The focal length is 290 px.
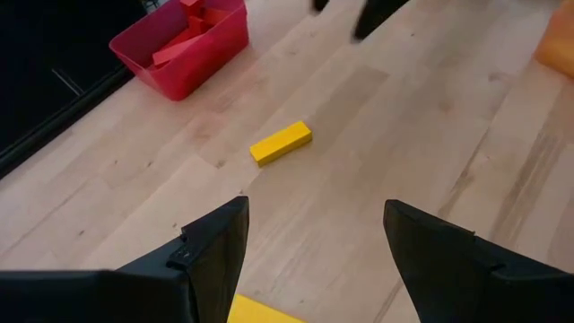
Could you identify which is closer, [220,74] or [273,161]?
[273,161]

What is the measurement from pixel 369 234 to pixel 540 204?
6.79 inches

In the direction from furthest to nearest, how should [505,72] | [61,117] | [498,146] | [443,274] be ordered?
[61,117] > [505,72] > [498,146] > [443,274]

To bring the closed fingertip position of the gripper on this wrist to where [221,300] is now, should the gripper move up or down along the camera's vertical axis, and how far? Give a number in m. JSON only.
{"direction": "down", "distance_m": 0.018}

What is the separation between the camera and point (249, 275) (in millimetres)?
292

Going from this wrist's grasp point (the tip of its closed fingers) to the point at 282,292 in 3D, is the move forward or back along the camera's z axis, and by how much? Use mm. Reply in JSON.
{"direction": "forward", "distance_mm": 170}

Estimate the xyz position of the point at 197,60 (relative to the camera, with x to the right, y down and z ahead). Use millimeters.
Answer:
(-132, -150, 417)

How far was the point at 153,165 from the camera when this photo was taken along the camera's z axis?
381mm

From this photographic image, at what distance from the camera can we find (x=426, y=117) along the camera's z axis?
1.183ft

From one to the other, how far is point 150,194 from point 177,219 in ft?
0.181

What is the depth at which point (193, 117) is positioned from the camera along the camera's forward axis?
415 mm

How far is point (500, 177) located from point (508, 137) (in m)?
0.057

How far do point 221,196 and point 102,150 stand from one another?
0.667 ft

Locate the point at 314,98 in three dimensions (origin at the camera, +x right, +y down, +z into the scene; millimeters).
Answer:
(34, -92, 402)

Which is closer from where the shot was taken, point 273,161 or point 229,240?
point 229,240

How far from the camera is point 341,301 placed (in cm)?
26.8

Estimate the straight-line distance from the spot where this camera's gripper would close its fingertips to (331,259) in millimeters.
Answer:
197

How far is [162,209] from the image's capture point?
1.131 ft

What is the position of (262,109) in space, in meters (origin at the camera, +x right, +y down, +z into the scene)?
(-0.038, -0.076, 0.404)

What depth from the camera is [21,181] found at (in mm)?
399

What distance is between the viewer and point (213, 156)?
1.226 ft

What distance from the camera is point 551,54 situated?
0.362 meters

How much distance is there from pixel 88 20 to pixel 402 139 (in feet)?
4.907

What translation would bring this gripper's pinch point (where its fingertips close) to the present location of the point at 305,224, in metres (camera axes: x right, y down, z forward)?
(0.007, 0.045, 0.201)

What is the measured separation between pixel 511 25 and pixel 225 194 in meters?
0.477

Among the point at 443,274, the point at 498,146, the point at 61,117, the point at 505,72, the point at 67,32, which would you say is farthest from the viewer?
the point at 67,32

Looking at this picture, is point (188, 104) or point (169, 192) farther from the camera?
point (188, 104)
